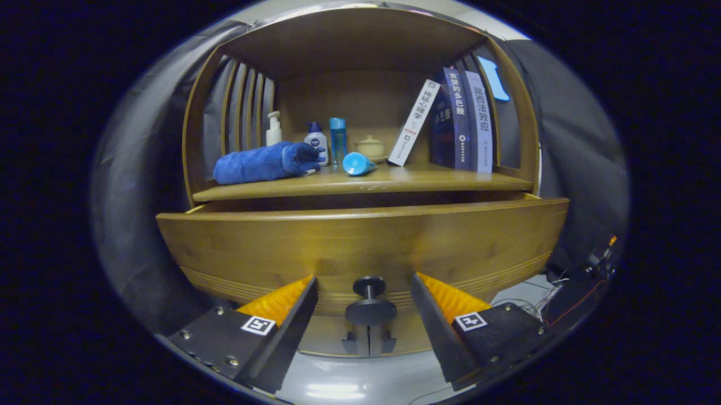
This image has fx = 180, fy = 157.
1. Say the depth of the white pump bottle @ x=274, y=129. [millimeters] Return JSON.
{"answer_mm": 385}
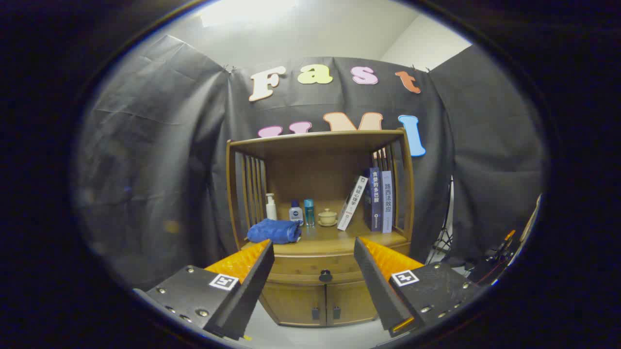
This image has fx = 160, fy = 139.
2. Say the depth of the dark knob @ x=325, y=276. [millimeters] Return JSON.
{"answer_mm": 363}
